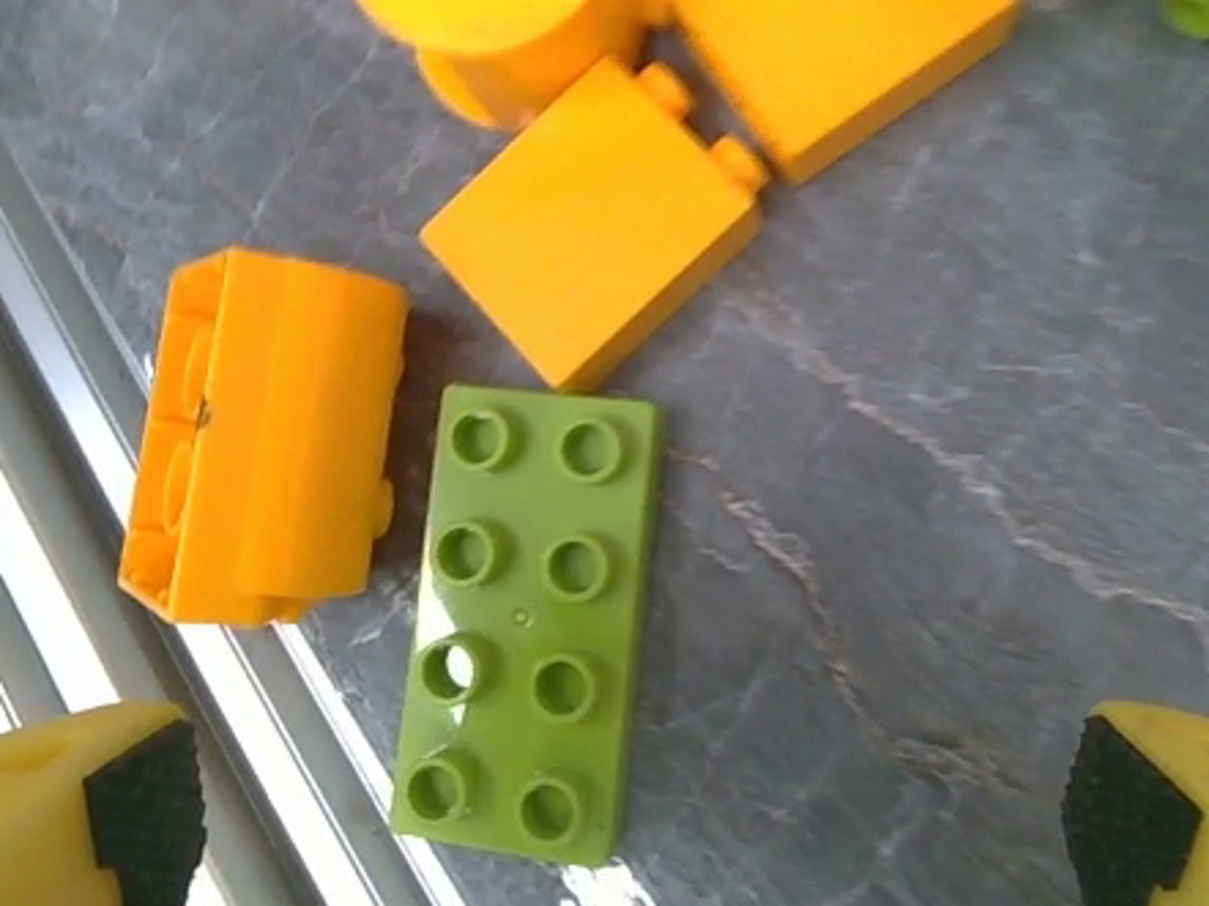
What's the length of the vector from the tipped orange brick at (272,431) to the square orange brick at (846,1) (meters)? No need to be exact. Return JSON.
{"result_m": 0.10}
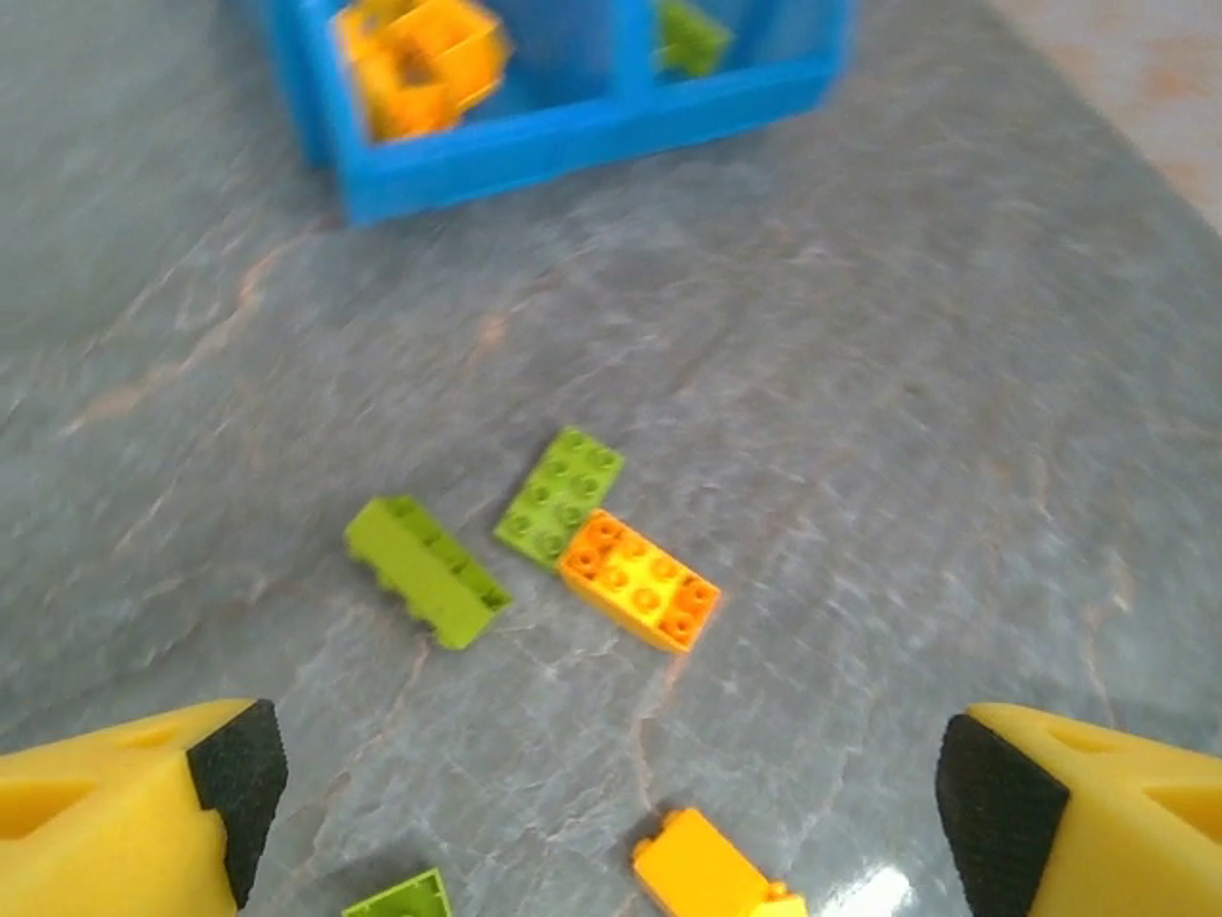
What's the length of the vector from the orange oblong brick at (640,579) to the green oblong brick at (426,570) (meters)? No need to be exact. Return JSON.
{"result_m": 0.09}
